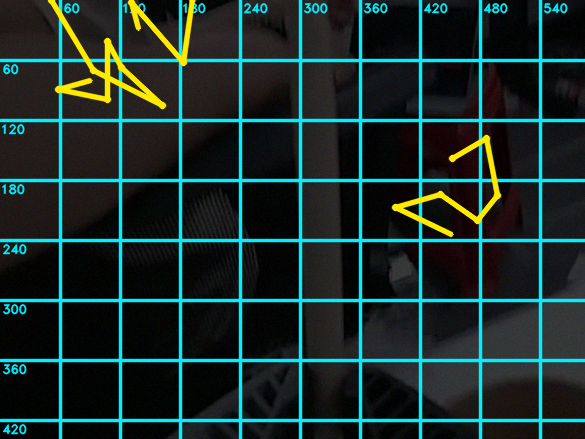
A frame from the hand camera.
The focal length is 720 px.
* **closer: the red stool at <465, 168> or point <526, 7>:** red stool at <465, 168>
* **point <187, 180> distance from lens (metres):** 0.40
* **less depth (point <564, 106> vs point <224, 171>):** point <224, 171>
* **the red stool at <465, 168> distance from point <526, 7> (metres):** 0.94
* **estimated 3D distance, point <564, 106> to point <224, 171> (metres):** 1.78
